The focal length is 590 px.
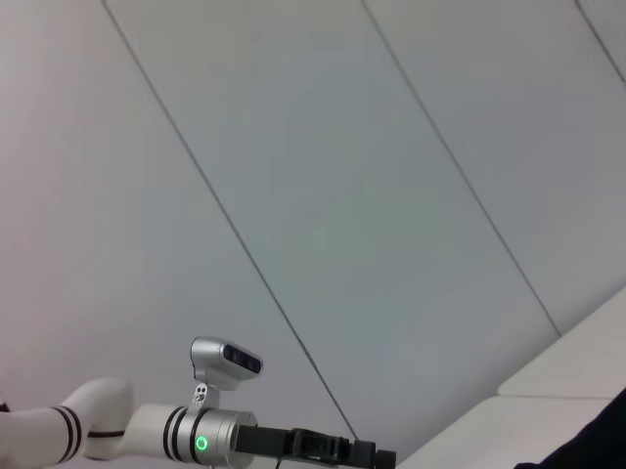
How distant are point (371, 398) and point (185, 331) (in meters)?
0.298

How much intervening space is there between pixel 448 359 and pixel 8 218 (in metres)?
0.682

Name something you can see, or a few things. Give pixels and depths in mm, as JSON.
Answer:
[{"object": "panelled grey wall", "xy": [341, 194], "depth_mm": 936}]

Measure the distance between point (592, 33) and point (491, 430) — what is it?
2.356ft

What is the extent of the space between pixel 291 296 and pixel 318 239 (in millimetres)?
97

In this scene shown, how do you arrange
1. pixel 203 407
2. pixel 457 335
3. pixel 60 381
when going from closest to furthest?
pixel 203 407 → pixel 60 381 → pixel 457 335

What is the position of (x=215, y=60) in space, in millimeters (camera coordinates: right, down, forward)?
(-159, -271, 913)

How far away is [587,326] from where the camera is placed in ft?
3.119

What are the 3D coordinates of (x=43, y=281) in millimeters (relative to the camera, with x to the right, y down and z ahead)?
(-379, 63, 823)

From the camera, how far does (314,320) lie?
2.961 ft

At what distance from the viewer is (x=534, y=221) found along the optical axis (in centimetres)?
100.6

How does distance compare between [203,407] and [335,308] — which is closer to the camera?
[203,407]

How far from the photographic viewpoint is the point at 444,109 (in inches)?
38.87

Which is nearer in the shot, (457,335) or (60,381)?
(60,381)

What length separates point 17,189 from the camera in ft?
2.729

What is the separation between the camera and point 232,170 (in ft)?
2.960

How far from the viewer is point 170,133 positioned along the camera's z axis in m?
0.887

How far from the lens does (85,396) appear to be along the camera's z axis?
0.616 metres
